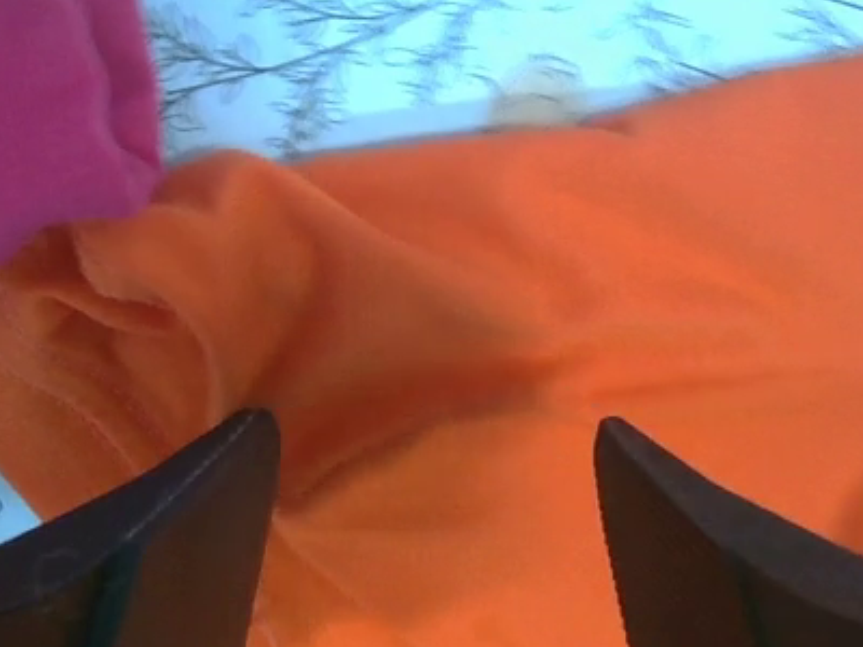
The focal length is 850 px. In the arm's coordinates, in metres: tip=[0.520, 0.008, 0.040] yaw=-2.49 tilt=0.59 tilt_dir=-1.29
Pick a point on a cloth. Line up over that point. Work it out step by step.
Cloth: at (848, 277)
Where the gripper would land: (414, 405)
Error right in the image: about 0.097 m
Error up in the image: about 0.017 m
Image right, in the arm's axes = (cos(yaw), sin(yaw)) = (cos(-2.49), sin(-2.49)) = (-0.795, -0.606)
Image up, in the arm's axes = (-sin(yaw), cos(yaw)) = (0.606, -0.795)
Move = error right * image right + error up * image up = 0.097 * (-0.795, -0.606) + 0.017 * (0.606, -0.795) = (-0.067, -0.072) m
Goal = tip + move = (0.520, 0.008) + (-0.067, -0.072) = (0.453, -0.064) m
Length of the move = sqrt((-0.067)^2 + (-0.072)^2) = 0.098 m
Already lined up (within 0.02 m)? 0.098 >= 0.02, so no
